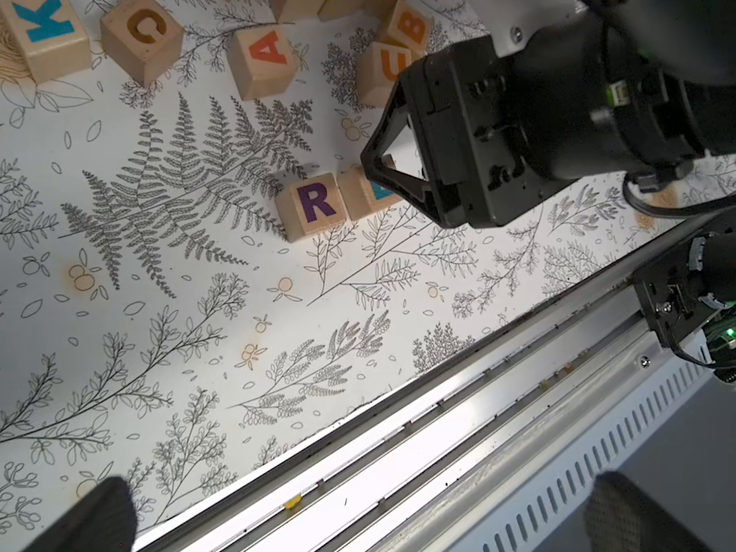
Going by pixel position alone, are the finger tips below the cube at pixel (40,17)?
yes
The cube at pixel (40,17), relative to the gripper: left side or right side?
left
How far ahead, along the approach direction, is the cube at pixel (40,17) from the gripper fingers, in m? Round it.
about 0.18 metres
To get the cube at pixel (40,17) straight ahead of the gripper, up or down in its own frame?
up
